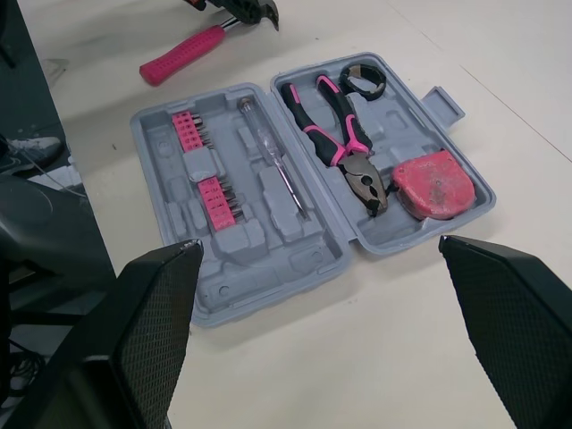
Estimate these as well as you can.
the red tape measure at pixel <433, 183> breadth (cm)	6
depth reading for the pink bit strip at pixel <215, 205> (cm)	27
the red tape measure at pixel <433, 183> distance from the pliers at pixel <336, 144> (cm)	9
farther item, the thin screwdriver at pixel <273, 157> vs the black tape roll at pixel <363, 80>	black tape roll
